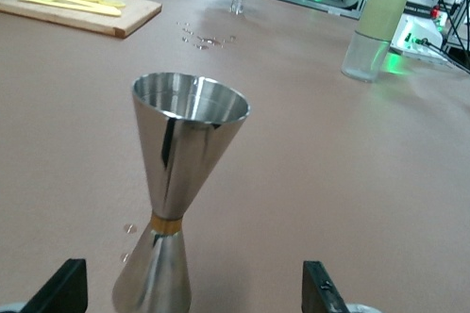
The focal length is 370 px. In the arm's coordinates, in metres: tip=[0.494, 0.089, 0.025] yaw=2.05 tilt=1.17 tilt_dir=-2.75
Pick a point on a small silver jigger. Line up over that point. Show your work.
Small silver jigger: pixel (154, 294)
Spot straight below the gripper: (196, 267)
Gap right in the image ≈ -0.016 m
Gap up in the image ≈ 0.007 m (measured in the arm's xy plane; from this camera angle, the point appears below the landing spot)
Image right, in the arm's axes = (cos(yaw), sin(yaw)) = (cos(2.05), sin(2.05)) = (-0.461, 0.887)
Image up, in the arm's axes = (-sin(yaw), cos(yaw)) = (-0.887, -0.461)
Move = gap right · image right + gap up · image up = -0.016 · (-0.461, 0.887) + 0.007 · (-0.887, -0.461) = (0.001, -0.017) m
Target = tip + move = (0.494, 0.089) + (0.001, -0.017) = (0.495, 0.072) m
Length of the move = √(0.001² + (-0.017)²) = 0.017 m
Lined up to begin with (within 0.02 m)? 0.017 < 0.02, so yes
